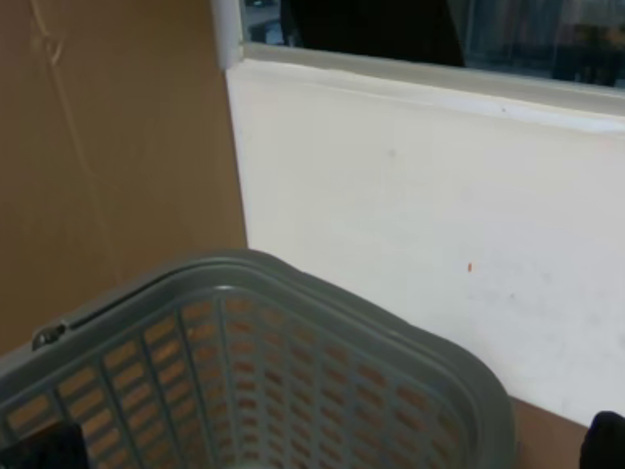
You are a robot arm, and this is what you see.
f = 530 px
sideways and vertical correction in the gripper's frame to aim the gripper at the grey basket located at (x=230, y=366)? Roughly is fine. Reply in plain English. The alignment correction needed for the grey basket located at (x=230, y=366) in the tool frame is 10 cm left and 23 cm down.
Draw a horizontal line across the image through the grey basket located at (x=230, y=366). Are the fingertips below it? Yes.
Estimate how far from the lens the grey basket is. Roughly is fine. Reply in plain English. The grey basket appears at a camera distance of 48 cm.
